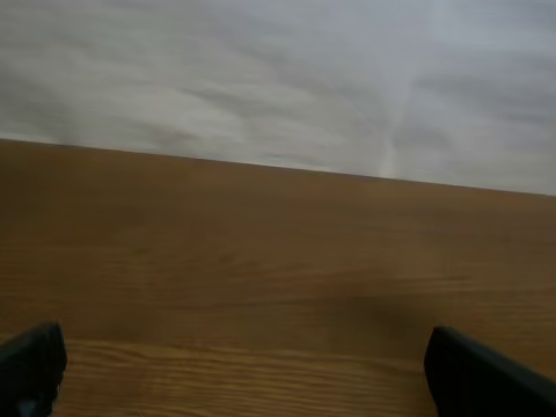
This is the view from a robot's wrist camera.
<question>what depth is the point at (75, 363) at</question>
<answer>27.0 centimeters</answer>
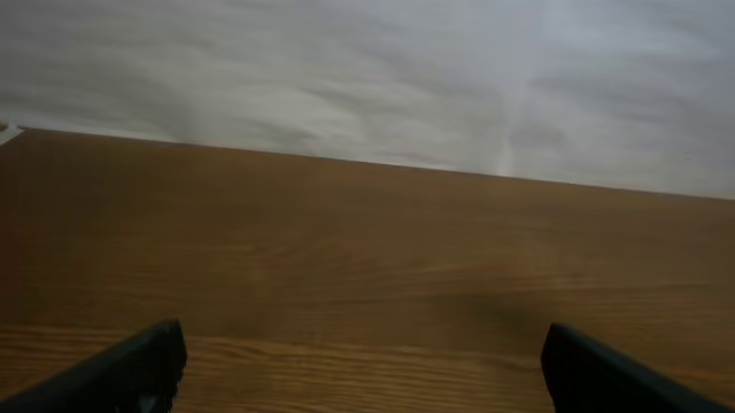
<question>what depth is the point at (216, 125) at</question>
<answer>61.5 centimeters</answer>
